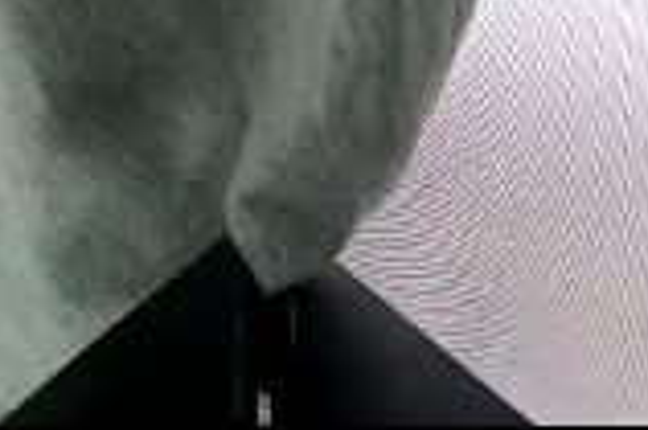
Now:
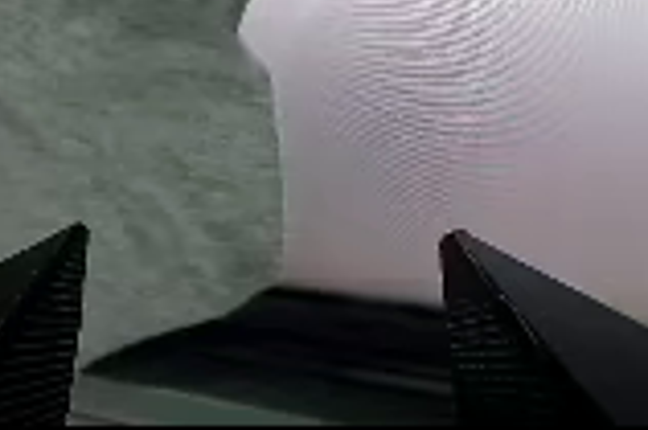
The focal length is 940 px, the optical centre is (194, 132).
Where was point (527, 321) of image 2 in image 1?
on the gripper
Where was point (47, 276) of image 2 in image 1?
on the gripper
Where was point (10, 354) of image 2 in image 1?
on the gripper
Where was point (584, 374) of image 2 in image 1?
on the gripper
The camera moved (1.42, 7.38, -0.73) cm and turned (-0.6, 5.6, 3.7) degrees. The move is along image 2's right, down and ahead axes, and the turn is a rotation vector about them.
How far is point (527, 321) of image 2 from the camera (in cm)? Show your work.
In image 1: it moves with the camera, so can't triangulate
Depth by eye ≈ 14.2 cm
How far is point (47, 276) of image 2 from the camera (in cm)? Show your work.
In image 1: it moves with the camera, so can't triangulate
Depth by eye ≈ 15.2 cm
